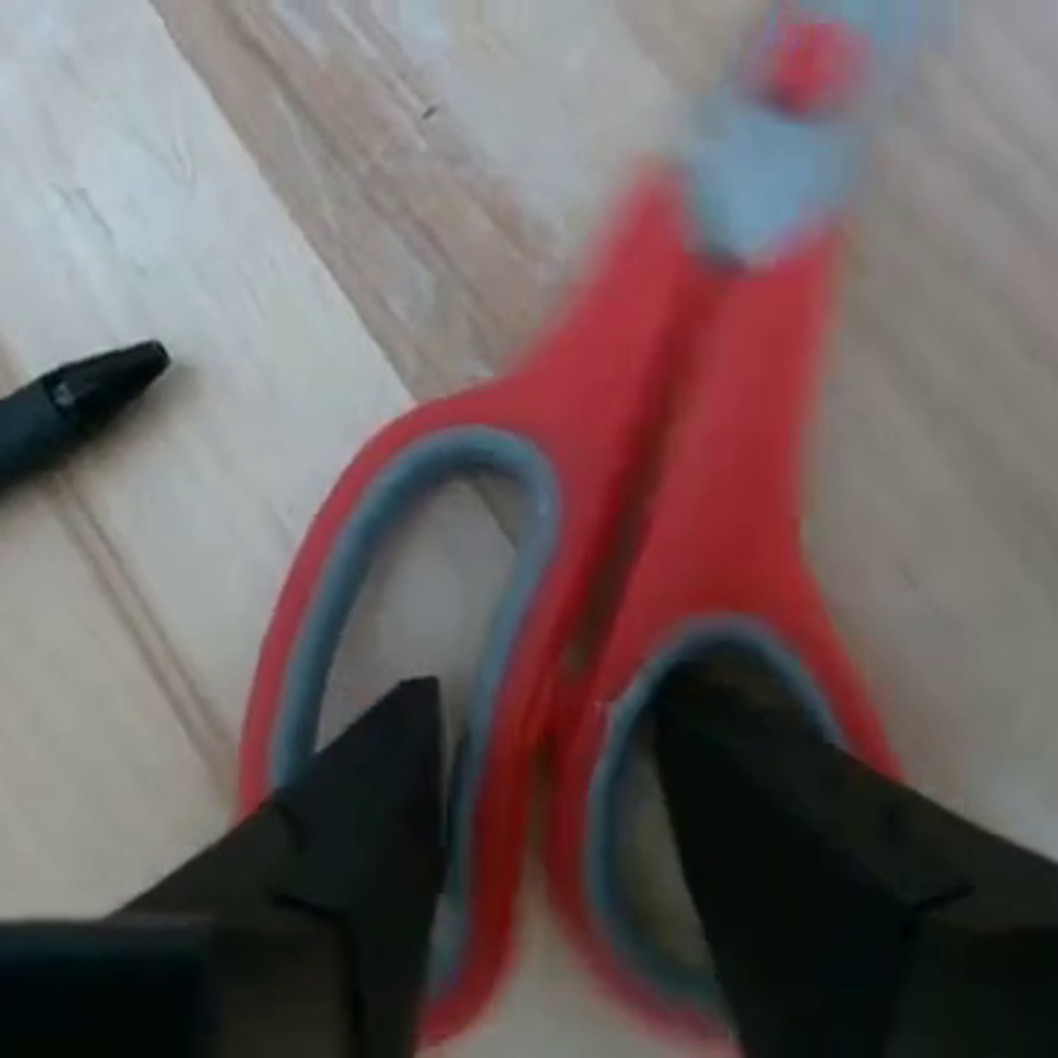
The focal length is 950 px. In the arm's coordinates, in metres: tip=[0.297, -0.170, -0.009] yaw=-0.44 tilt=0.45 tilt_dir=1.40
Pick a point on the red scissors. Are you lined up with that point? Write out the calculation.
Red scissors: at (659, 395)
Where the gripper would land: (542, 704)
Gap right in the image ≈ 0.013 m
Gap up in the image ≈ 0.031 m
Image right, in the arm's axes = (cos(yaw), sin(yaw)) = (cos(-0.44), sin(-0.44)) = (0.905, -0.426)
Image up, in the arm's axes = (-sin(yaw), cos(yaw)) = (0.426, 0.905)
Move = gap right × image right + gap up × image up = 0.013 × (0.905, -0.426) + 0.031 × (0.426, 0.905) = (0.025, 0.023) m
Goal = tip + move = (0.297, -0.170) + (0.025, 0.023) = (0.322, -0.147) m
Distance to move = √(0.025² + 0.023²) = 0.034 m
Lined up (within 0.02 m)? 0.034 ≥ 0.02, so no
